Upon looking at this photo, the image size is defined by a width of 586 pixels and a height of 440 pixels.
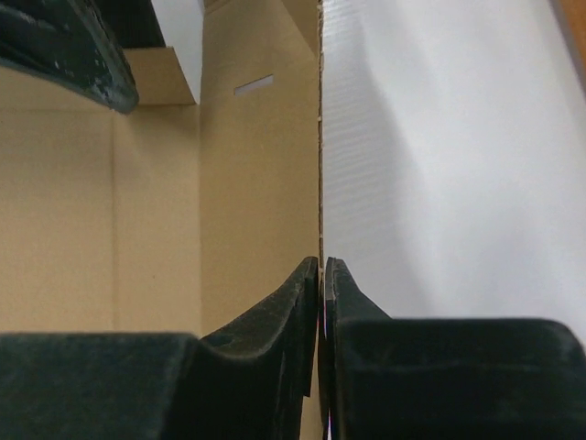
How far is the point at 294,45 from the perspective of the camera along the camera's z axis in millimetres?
191

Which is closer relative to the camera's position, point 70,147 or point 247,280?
point 247,280

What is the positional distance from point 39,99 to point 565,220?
0.336m

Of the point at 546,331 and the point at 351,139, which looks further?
the point at 351,139

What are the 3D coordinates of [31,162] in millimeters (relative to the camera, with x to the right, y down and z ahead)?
(-143, -32, 234)

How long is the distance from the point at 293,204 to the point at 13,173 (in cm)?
16.1

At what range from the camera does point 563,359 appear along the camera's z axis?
0.030m

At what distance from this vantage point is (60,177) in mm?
235

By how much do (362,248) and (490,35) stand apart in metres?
0.170

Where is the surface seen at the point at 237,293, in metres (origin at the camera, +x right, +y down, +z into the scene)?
(-0.029, 0.039, 0.216)

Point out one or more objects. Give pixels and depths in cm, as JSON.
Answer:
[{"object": "cardboard panel", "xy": [254, 175], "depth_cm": 20.6}]

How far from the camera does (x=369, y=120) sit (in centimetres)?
24.7

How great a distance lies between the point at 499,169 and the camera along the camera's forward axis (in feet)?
0.830

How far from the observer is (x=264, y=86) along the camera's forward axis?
20.4 cm

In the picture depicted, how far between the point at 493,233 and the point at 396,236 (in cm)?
6.8

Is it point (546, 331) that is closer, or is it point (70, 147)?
point (546, 331)

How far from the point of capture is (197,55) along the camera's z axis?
0.785ft

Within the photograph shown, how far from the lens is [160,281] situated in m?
0.233
